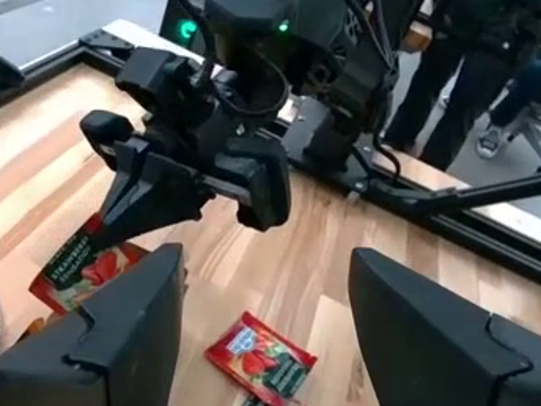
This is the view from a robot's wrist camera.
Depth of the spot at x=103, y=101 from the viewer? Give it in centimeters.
64 cm

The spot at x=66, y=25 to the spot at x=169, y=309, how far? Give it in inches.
107 in

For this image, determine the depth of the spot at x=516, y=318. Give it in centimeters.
61 cm

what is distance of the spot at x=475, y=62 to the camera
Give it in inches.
70 in

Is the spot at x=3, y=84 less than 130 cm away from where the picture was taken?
Yes

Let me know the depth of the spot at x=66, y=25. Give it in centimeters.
243 cm

